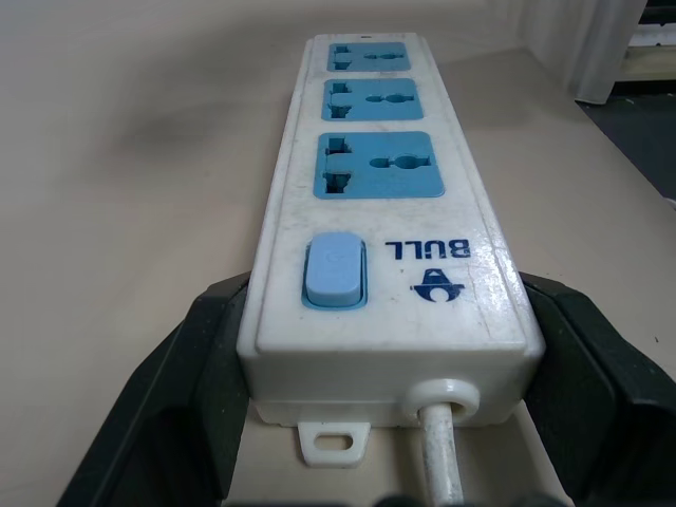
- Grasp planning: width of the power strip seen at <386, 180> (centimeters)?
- 6.0 centimeters
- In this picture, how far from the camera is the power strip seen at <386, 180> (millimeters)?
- 109 millimeters
